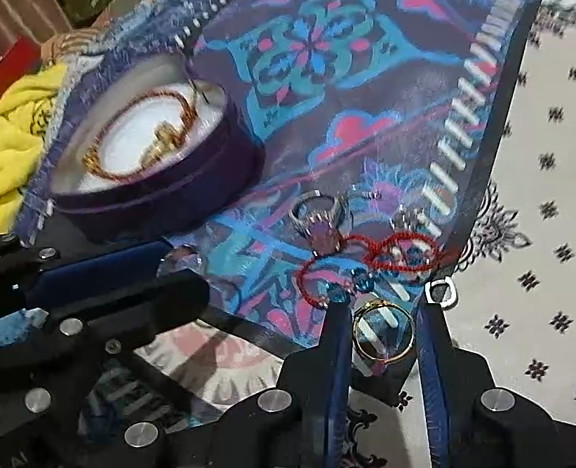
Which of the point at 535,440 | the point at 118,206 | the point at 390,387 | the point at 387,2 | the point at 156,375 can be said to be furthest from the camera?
the point at 387,2

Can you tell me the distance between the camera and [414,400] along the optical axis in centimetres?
12.3

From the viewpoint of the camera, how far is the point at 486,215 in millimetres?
151

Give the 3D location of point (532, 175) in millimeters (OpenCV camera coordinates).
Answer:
(93, -22, 147)

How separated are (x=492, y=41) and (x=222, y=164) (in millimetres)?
132

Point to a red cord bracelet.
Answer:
[377,259]

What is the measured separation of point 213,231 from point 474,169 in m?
0.111

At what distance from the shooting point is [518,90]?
15.7cm

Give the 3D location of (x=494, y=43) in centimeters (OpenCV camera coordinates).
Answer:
(9.0, -8.6, 16.5)

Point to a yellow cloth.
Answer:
[8, 139]

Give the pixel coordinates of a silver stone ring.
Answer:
(316, 213)

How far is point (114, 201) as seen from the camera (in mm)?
175

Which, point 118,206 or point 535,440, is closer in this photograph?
point 535,440

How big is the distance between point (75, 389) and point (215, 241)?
9.8 centimetres

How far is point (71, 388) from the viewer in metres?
0.092

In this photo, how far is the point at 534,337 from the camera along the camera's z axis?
0.396ft

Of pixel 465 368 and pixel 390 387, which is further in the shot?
pixel 390 387

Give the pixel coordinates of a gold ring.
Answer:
[384,333]

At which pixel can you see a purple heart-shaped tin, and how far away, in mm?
(167, 183), 171 mm

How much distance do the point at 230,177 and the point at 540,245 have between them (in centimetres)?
12.8

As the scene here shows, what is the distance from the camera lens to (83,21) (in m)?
1.564

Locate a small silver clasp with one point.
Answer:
(440, 293)

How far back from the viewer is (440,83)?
17.1cm
